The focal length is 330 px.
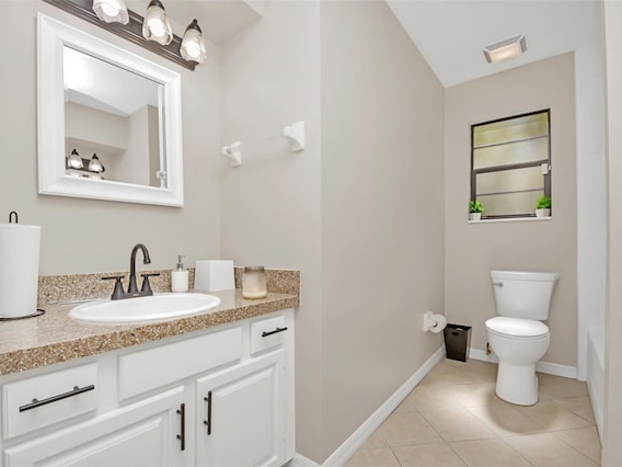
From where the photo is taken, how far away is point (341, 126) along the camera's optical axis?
1.61 meters

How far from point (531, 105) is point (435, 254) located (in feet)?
4.64

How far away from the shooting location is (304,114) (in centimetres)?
154

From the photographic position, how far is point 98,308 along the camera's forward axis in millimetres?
1272

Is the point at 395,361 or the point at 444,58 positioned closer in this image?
the point at 395,361

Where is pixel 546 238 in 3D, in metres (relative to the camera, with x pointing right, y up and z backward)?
(1.83, -0.04, -2.54)

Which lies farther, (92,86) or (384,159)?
(384,159)

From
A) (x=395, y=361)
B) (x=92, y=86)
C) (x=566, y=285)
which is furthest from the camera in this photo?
(x=566, y=285)

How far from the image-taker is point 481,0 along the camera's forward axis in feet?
6.59

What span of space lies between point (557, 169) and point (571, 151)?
0.15 meters

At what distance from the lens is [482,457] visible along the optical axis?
1591 mm

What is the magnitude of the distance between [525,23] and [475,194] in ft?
4.30

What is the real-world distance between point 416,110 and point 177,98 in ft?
5.45

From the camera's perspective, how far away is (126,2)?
62.0 inches

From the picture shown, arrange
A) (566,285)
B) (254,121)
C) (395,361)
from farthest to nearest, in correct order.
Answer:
(566,285)
(395,361)
(254,121)

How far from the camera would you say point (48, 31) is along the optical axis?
4.42ft

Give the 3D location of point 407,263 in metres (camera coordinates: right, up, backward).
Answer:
(0.67, -0.21, -2.28)

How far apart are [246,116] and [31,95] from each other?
893mm

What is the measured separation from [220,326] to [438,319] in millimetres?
1989

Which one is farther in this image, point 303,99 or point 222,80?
point 222,80

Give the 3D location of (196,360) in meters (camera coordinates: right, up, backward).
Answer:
(-0.39, -0.43, -1.14)

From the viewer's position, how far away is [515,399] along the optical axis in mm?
2078

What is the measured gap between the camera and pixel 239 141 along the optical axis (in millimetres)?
1836
